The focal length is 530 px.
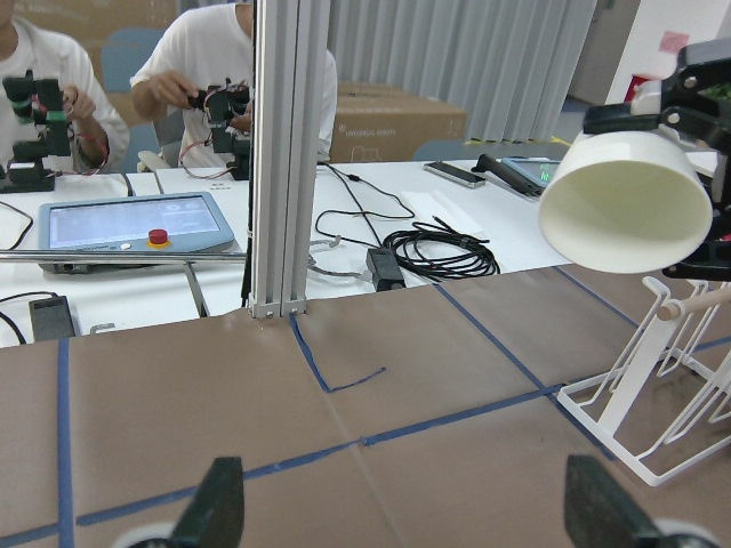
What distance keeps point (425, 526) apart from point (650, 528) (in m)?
0.369

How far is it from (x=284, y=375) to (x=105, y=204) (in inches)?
23.36

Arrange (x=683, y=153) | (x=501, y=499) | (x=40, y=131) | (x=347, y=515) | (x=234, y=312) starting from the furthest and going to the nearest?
(x=40, y=131)
(x=234, y=312)
(x=501, y=499)
(x=347, y=515)
(x=683, y=153)

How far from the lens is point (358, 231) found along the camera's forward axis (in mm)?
1076

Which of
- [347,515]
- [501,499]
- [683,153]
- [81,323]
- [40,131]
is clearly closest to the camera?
[683,153]

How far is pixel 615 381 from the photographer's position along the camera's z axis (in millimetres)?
612

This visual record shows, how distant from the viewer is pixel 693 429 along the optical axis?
23.43 inches

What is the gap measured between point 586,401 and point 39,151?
1059 mm

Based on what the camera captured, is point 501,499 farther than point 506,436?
No

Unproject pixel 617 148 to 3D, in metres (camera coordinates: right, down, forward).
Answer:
(0.160, -0.082, 0.341)

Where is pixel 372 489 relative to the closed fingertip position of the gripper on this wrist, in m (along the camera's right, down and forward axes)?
(-0.008, 0.131, 0.309)

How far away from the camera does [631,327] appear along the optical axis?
0.765 meters

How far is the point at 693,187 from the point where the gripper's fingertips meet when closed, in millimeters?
286

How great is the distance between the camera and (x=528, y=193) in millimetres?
1384

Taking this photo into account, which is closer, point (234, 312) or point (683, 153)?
point (683, 153)

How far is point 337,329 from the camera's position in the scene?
659 mm

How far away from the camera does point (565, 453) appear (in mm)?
539

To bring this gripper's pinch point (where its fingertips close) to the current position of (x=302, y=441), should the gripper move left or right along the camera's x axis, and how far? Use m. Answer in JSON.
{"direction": "left", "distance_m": 0.075}

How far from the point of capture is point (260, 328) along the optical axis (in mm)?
637

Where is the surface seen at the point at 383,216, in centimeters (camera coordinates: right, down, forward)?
(3.2, -13.1, 115.6)

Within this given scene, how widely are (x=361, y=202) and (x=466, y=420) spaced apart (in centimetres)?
72.7

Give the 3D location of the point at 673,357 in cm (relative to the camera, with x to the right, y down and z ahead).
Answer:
(41.0, 11.0, 71.2)

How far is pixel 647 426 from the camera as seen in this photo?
0.588m

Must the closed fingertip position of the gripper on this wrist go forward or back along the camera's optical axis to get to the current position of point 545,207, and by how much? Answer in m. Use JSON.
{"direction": "forward", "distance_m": 0.224}

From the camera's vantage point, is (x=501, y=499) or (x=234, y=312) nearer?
(x=501, y=499)

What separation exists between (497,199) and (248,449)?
1.023 meters

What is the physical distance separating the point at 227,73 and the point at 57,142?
0.569 meters
